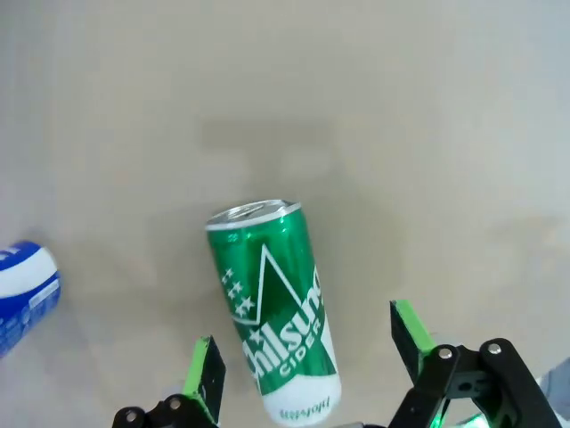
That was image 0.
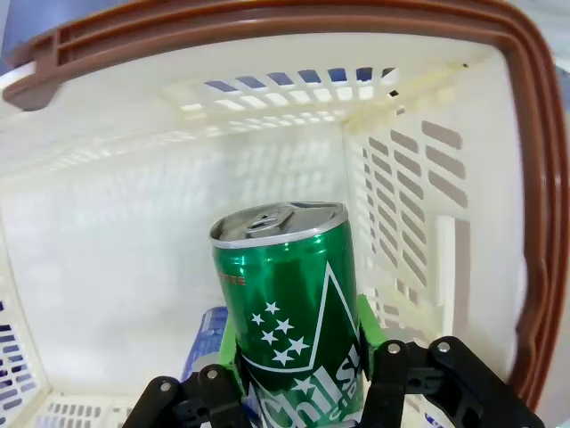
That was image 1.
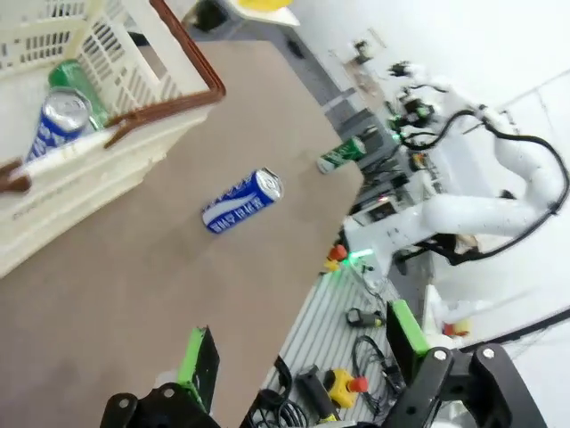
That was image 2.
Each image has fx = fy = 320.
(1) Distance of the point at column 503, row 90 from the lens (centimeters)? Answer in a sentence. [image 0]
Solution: The camera's distance to the point at column 503, row 90 comes out to 20.7 cm.
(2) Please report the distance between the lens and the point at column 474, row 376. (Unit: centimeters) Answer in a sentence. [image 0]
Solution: The camera's distance to the point at column 474, row 376 comes out to 8.9 cm.
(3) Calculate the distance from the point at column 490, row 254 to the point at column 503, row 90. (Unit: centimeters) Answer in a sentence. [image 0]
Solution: Taking depth into account, the point at column 490, row 254 and the point at column 503, row 90 are 13.9 cm apart.
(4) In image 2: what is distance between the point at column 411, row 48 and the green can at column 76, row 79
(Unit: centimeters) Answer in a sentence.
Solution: The estimated distance from the green can at column 76, row 79 to the point at column 411, row 48 is 385.2 cm.
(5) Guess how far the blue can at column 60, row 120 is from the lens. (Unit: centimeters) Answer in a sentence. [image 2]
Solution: Seen from the camera, the blue can at column 60, row 120 lies at a depth of 22.7 cm.
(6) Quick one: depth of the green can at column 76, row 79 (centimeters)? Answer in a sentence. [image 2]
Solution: From where the picture was taken, the green can at column 76, row 79 is about 33.6 cm away.
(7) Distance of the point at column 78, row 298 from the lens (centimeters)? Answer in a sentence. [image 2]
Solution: By my estimate, the point at column 78, row 298 is 30.1 cm from the camera.
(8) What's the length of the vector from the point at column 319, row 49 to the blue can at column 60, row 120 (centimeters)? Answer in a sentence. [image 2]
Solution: The point at column 319, row 49 and the blue can at column 60, row 120 are 414.5 cm apart.
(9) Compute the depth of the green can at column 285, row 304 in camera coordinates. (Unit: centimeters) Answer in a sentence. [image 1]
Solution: Along the camera's viewing axis, the green can at column 285, row 304 is 9.9 cm out.
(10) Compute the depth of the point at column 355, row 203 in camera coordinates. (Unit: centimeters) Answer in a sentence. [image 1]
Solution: The camera is separated from the point at column 355, row 203 by 25.1 cm.
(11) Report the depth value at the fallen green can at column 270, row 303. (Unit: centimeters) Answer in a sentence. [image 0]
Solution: By my estimate, the fallen green can at column 270, row 303 is 15.3 cm from the camera.
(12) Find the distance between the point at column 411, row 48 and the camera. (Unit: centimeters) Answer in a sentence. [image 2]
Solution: The point at column 411, row 48 is at a depth of 318.4 cm.
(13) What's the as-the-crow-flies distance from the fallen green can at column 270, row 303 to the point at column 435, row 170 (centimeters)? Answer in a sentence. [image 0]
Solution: The straight-line distance between the fallen green can at column 270, row 303 and the point at column 435, row 170 is 14.9 cm.
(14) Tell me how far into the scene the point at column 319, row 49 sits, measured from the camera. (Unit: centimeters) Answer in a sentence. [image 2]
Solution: The scene depth at the point at column 319, row 49 is 366.9 cm.
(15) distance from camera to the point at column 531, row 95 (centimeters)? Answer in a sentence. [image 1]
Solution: Looking through the camera, the point at column 531, row 95 is about 6.9 cm away.
